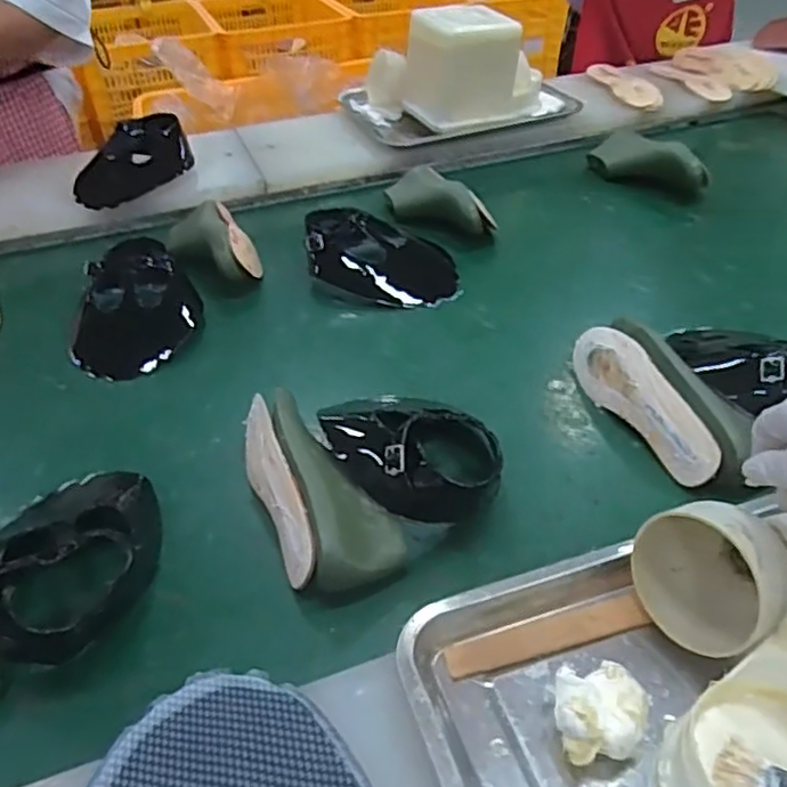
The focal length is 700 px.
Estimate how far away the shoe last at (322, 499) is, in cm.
61.7
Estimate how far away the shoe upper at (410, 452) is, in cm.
61.5
